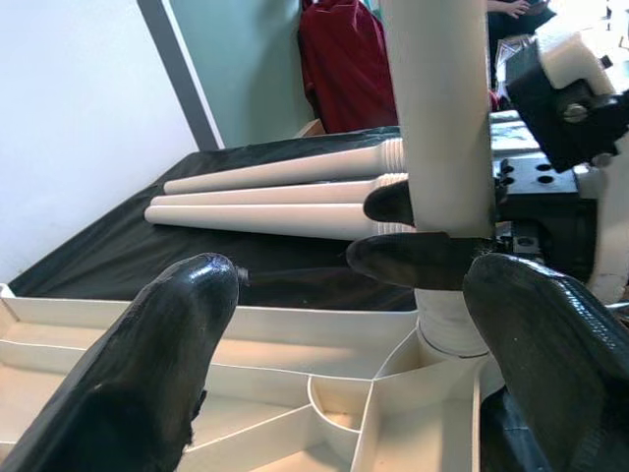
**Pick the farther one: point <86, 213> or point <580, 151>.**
Probably point <86, 213>.

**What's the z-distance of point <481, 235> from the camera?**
Approximately 16.8 cm.

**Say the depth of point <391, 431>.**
21.8 cm, roughly.

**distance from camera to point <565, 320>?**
Depth: 6.7 cm.

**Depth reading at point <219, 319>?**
Close to 9.0 cm.

